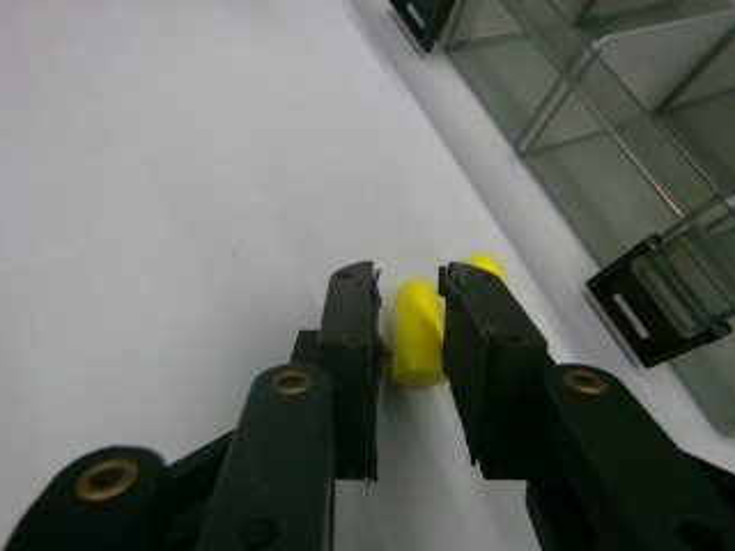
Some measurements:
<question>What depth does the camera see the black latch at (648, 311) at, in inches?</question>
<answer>4.7 inches</answer>
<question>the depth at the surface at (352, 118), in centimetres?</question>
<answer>15.1 centimetres</answer>
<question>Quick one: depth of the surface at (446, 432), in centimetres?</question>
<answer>11.4 centimetres</answer>
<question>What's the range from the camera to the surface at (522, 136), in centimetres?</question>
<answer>15.1 centimetres</answer>
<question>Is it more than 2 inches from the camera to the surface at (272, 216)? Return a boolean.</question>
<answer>true</answer>
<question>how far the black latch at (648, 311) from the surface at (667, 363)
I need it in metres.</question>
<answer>0.023 metres</answer>
